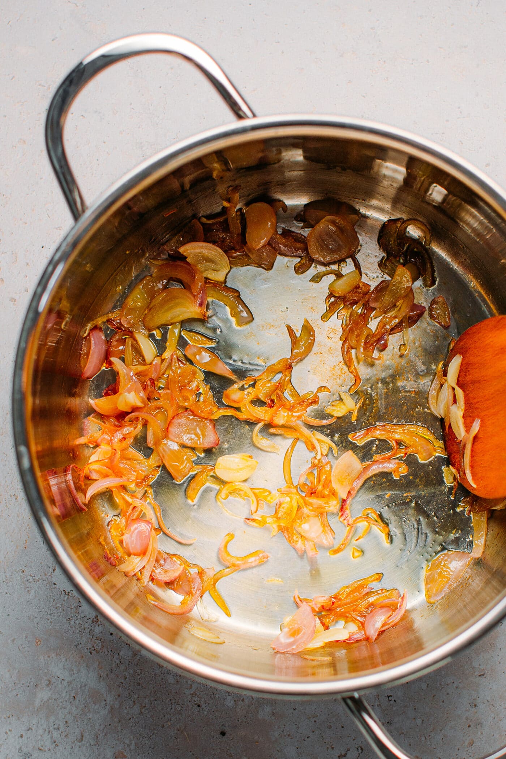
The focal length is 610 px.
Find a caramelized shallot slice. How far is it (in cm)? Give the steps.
Location: (468, 451)
Edge pixels: (470, 484), (475, 419)
Span in the image = √((475 - 470)² + (484 - 419)²) = 65 px
Real span ≈ 3.1 cm
Distance from the camera = focal length · real span / span in the image = 610 · 3.1 / 65 = 29.1 cm
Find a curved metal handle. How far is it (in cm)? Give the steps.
Location: (103, 63)
Edge pixels: (45, 142), (202, 49)
Span in the image = √((202 - 45)² + (142 - 49)²) = 182 px
Real span ≈ 7.4 cm
Distance from the camera = focal length · real span / span in the image = 610 · 7.4 / 182 = 24.8 cm
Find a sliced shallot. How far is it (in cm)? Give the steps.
Location: (192, 431)
Edge pixels: (168, 424), (218, 438)
Span in the image = √((218 - 168)² + (438 - 424)²) = 52 px
Real span ≈ 2.6 cm
Distance from the camera = focal length · real span / span in the image = 610 · 2.6 / 52 = 30.5 cm
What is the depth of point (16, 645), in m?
0.307
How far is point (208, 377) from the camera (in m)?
0.311
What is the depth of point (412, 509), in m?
0.310
